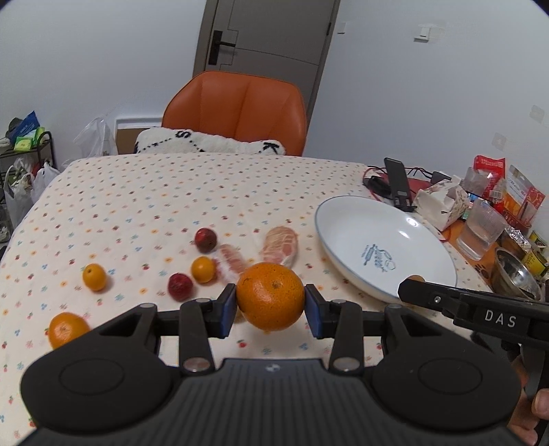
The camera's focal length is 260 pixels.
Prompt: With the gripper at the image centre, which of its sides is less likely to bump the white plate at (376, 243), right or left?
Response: left

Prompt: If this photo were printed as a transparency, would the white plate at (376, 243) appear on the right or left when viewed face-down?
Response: left

